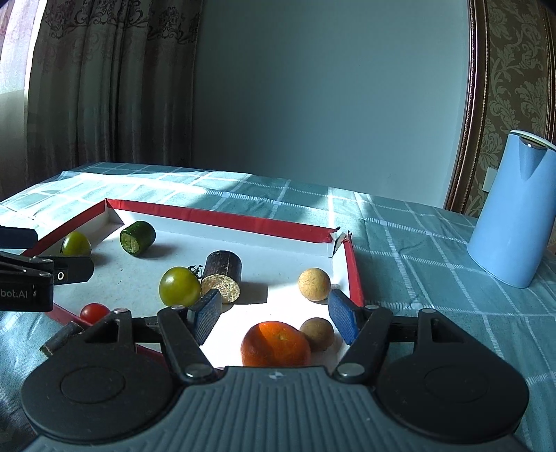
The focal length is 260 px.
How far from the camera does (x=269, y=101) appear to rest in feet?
3.413

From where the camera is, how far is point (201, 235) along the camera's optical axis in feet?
1.004

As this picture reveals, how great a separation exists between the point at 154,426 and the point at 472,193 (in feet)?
3.333

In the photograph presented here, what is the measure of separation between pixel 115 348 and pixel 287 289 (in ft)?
0.640

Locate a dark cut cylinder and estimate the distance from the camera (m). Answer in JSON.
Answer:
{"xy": [222, 275], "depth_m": 0.203}

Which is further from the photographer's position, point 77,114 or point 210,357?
point 77,114

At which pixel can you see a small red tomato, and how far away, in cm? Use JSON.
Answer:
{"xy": [94, 312], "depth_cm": 15.2}

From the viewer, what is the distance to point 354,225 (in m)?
0.394

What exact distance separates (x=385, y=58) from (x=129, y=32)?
101.9 centimetres

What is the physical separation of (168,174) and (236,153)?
0.696 m

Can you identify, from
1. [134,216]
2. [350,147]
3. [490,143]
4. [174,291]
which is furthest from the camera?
[350,147]

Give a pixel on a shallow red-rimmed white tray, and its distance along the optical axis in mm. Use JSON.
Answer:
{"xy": [222, 217], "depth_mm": 301}

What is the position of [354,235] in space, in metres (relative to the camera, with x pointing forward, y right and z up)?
(0.362, 0.114, -0.005)

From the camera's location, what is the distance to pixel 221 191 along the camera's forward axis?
472mm

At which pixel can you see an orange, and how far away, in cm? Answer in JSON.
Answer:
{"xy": [276, 344], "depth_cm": 14.6}

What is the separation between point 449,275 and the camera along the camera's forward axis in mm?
289

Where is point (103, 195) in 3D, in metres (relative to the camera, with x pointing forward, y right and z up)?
(0.408, -0.321, 0.068)

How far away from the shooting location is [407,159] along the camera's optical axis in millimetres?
893

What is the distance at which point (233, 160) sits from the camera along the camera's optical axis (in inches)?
48.02

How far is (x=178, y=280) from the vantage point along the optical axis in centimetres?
19.1

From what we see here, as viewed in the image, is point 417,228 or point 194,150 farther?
point 194,150
